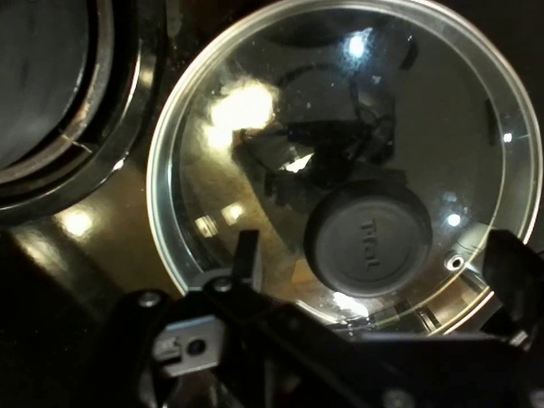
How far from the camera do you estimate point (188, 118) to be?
0.237m

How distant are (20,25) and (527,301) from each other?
0.196m

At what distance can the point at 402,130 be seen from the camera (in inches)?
9.36

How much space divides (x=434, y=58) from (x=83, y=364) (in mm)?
295

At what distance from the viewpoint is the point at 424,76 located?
227 millimetres

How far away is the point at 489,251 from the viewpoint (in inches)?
6.03

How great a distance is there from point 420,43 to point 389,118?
0.042 m

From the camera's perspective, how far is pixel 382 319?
0.271 metres

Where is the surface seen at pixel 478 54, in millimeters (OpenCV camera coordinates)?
(101, -73, 198)

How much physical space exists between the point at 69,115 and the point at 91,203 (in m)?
0.056

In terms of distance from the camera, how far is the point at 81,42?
7.93 inches

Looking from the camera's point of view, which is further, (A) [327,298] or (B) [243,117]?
(A) [327,298]

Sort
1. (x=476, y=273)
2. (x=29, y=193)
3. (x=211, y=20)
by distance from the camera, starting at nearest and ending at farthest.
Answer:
(x=211, y=20), (x=29, y=193), (x=476, y=273)

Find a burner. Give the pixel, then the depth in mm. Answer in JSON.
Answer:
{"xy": [128, 113], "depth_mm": 229}

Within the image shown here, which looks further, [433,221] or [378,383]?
[433,221]

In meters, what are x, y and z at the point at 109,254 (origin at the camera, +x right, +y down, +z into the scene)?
(-0.100, 0.031, 0.264)

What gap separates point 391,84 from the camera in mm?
229

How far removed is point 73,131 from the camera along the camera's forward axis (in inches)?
8.79

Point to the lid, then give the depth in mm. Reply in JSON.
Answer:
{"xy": [340, 165], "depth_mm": 245}
